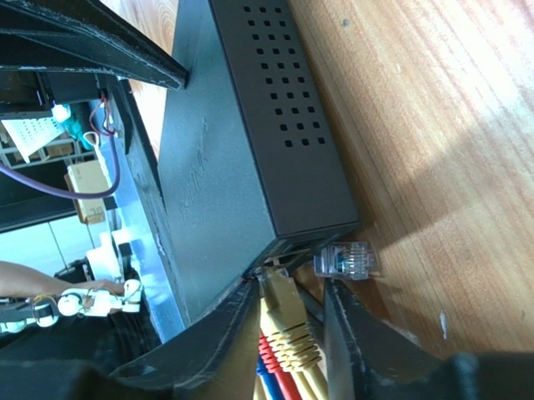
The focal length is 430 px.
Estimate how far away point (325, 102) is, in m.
0.135
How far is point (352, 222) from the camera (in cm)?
12.4
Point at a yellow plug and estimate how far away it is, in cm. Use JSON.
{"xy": [286, 333], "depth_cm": 14.1}
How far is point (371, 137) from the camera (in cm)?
11.9
